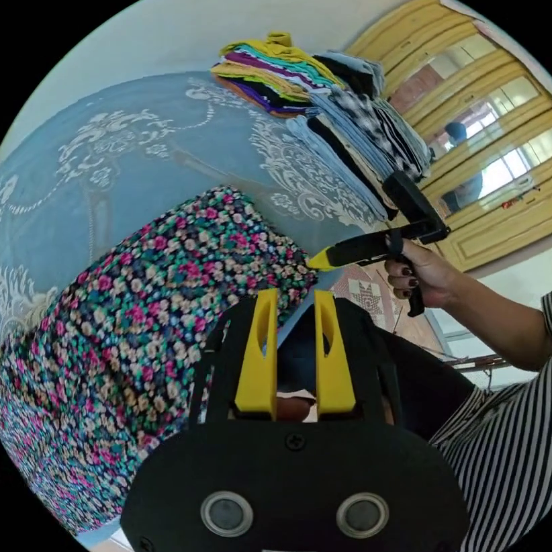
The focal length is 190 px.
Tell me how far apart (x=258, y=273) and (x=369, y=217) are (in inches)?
14.12

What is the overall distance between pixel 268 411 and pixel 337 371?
0.103ft

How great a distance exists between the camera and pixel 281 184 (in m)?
0.352

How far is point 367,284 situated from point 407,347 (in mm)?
982

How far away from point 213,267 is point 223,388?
169 mm

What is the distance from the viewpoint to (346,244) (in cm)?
22.0

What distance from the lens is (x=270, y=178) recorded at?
0.345 metres

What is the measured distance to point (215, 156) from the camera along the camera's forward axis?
0.317 metres

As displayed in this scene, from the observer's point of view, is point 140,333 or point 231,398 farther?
point 140,333

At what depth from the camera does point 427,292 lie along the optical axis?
199 millimetres

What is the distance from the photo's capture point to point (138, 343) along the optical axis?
15.6 cm

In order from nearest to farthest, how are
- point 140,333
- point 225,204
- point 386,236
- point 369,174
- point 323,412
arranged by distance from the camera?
point 323,412 < point 140,333 < point 386,236 < point 225,204 < point 369,174

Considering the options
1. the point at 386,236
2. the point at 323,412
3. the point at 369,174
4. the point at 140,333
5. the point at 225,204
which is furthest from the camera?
the point at 369,174

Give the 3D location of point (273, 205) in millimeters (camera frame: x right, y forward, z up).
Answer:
(-5, 317, 121)

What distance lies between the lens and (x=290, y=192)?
351mm

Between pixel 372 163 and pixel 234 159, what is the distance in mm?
316

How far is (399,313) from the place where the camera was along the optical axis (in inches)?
46.70

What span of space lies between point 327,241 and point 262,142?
28.9 cm

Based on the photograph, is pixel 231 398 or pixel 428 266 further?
pixel 428 266

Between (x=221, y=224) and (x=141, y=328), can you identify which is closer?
(x=141, y=328)

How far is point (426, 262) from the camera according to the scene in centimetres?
18.2

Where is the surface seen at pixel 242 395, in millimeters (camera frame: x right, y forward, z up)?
(-14, 61, -44)

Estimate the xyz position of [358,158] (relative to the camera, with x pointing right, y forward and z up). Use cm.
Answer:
(19.5, 39.9, 30.0)
